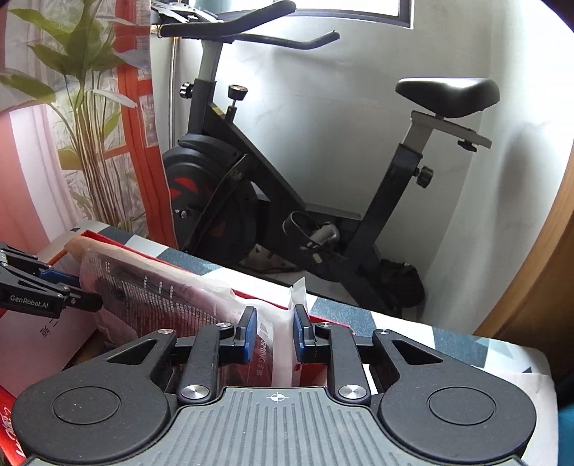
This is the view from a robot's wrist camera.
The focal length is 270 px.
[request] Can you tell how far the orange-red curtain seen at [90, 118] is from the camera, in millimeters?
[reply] 427 millimeters.
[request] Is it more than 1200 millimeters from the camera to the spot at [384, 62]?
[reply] No.
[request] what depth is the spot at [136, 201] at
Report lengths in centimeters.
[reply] 63.6 centimeters.
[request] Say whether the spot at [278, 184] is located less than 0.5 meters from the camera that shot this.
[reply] No.
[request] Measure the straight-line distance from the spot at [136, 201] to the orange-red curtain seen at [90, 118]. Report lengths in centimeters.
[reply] 26.4 centimeters.
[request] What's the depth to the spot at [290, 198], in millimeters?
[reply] 735 millimeters.
